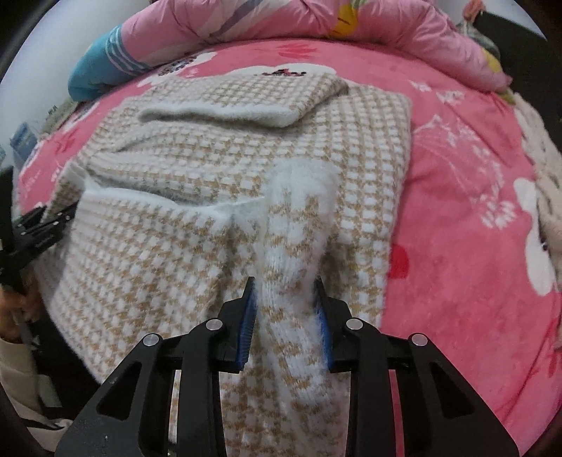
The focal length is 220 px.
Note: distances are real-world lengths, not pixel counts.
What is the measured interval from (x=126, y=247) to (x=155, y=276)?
37mm

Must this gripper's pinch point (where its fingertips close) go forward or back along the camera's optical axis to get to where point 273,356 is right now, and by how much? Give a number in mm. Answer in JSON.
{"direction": "back", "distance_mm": 37}

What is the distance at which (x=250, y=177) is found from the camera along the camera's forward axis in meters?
0.145

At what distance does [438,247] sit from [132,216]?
0.808ft

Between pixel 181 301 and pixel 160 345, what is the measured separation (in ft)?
0.217

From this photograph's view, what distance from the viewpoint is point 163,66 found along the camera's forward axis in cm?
45.1

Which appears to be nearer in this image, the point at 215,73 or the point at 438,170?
the point at 438,170

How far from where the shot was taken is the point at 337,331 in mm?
78

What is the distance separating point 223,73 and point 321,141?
29.9 centimetres

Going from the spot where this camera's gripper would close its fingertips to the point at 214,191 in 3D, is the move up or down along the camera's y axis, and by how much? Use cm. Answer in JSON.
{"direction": "up", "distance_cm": 6.4}

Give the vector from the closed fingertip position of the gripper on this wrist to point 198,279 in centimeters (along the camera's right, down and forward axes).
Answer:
(-5.8, -0.5, 0.1)

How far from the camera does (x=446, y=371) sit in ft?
0.152

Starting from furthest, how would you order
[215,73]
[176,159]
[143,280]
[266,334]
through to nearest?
[215,73] > [176,159] > [143,280] > [266,334]

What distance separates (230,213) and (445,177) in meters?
0.209

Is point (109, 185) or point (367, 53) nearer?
point (109, 185)

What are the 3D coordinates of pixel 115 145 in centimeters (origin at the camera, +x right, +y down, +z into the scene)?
(-21.1, -10.6, 18.9)

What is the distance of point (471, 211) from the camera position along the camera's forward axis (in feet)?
0.513

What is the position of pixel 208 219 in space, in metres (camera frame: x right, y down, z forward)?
(-0.050, -0.007, 0.132)

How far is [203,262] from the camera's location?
0.437 feet

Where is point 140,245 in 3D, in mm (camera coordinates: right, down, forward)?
(-107, 11, 133)

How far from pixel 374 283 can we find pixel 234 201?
104 mm

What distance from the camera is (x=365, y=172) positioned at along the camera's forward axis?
0.497 feet

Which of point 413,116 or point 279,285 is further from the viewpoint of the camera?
point 413,116

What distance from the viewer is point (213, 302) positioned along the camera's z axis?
4.81 inches

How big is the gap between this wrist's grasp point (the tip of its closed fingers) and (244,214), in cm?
5.4

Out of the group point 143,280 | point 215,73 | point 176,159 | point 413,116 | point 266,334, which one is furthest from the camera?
point 215,73

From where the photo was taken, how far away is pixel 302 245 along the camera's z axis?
0.103 metres
